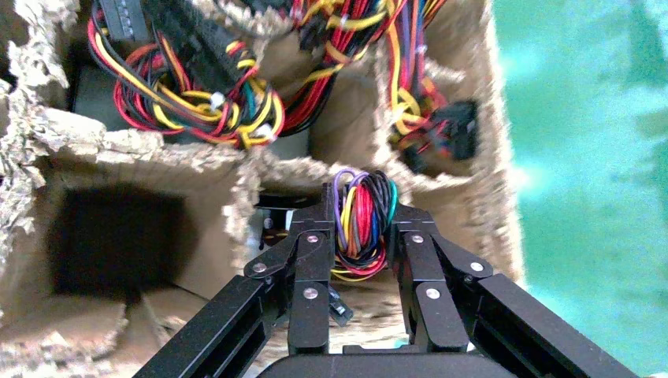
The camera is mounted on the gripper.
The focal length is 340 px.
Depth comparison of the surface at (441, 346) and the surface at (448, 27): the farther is the surface at (448, 27).
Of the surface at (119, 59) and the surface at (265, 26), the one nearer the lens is the surface at (119, 59).
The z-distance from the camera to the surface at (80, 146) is 14.1 cm.
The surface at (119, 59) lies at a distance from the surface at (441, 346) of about 17.0 cm.
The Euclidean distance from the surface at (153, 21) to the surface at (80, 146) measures 6.5 cm.
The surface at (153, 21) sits 15.6 cm from the camera.
